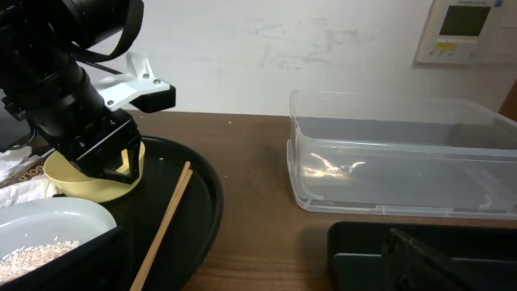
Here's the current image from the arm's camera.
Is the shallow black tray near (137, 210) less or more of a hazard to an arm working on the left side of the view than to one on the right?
more
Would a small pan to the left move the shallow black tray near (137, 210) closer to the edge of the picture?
no
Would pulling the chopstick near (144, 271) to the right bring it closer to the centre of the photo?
yes
